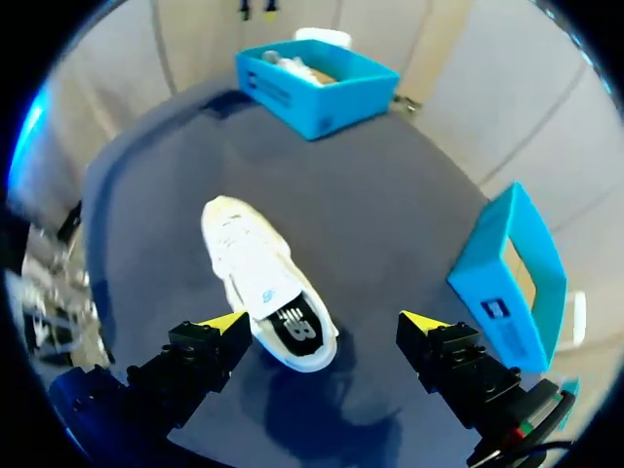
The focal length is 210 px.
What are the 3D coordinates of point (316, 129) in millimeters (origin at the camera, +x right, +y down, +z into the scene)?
(-19, -238, 396)

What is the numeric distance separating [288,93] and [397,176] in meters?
0.306

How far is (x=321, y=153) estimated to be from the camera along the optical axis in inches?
16.36

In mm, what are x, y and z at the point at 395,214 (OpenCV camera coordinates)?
(138, -49, 386)

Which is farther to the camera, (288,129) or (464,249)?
(288,129)

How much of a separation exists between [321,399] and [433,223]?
1.302ft

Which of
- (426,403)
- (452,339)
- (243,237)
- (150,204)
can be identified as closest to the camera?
(452,339)

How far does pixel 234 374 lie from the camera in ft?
0.800

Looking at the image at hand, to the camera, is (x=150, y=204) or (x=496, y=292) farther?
(x=150, y=204)

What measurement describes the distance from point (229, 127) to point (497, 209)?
26.37 inches

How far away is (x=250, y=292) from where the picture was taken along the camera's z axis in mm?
211

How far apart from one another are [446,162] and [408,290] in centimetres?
40.2

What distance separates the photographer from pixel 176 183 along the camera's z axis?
1.121 feet

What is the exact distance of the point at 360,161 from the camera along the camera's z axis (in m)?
0.423

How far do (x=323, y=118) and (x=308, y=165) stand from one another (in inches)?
4.32

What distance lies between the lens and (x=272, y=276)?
0.713 ft

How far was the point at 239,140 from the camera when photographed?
401mm

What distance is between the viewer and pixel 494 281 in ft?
0.811

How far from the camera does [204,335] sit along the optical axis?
7.0 centimetres

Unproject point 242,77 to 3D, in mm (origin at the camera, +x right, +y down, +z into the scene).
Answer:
(-244, -480, 428)

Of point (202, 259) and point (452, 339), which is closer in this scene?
point (452, 339)

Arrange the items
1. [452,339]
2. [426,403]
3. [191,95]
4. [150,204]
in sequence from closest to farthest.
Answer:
[452,339] → [426,403] → [150,204] → [191,95]

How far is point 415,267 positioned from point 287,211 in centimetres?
25.6
